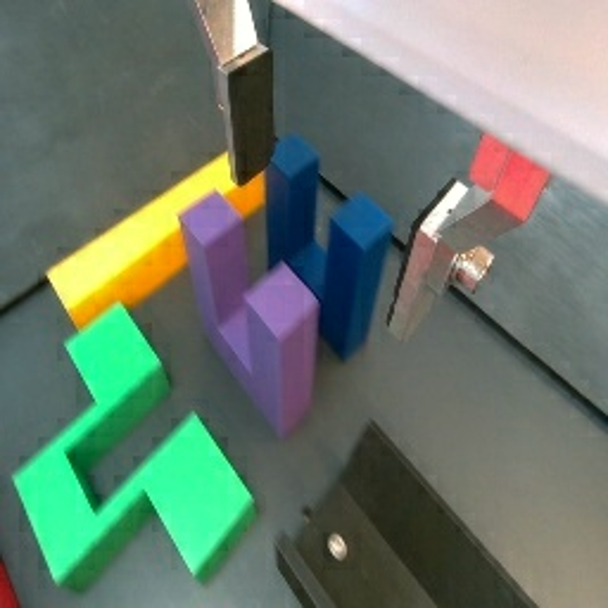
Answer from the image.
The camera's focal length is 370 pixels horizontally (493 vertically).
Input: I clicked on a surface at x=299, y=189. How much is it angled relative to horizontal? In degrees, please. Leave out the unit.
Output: 88
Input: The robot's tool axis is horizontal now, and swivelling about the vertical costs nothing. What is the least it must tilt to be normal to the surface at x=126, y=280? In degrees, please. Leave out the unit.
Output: 1
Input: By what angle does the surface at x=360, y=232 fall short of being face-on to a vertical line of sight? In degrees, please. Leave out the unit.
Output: 1
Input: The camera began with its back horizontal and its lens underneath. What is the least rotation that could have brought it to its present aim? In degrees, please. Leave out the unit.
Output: 39
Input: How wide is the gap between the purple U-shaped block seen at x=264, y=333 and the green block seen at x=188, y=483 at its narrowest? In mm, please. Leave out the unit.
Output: 38
